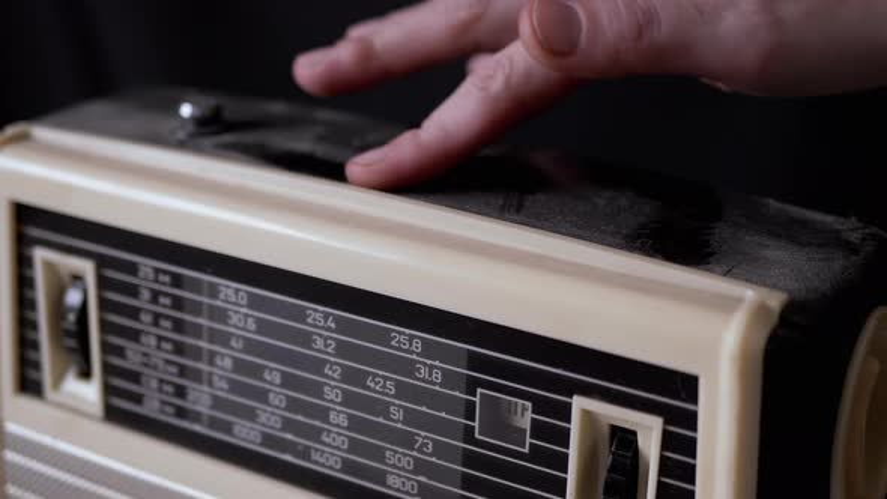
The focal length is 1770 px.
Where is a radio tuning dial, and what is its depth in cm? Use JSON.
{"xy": [75, 325], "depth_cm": 41.5}
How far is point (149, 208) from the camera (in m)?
0.394
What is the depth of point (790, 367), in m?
0.336
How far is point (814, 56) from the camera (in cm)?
38.6
